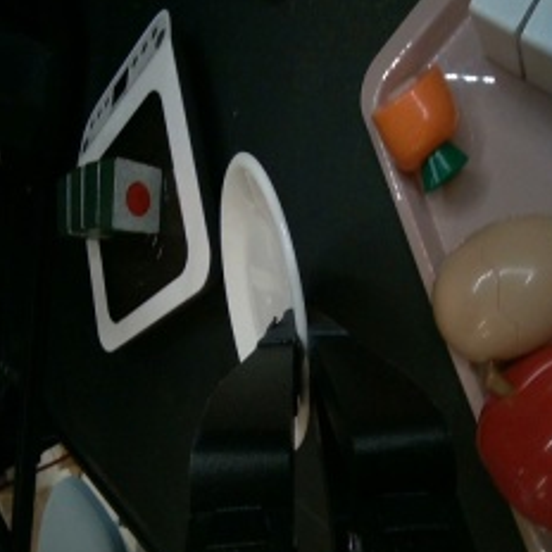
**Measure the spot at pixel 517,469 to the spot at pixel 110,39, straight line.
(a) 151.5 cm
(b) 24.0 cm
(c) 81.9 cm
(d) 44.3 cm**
(d) 44.3 cm

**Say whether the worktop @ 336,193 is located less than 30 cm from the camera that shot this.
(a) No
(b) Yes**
(b) Yes

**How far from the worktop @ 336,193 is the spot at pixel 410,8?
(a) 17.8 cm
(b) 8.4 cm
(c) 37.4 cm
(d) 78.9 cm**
(b) 8.4 cm

